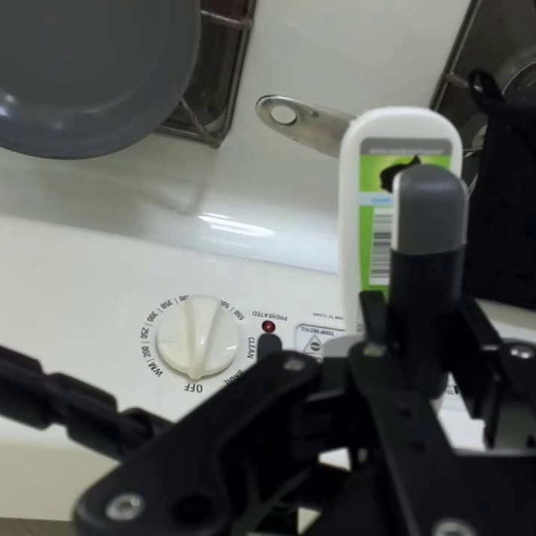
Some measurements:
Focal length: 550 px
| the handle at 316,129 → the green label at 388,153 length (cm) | 17.8 |
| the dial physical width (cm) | 4.8 |
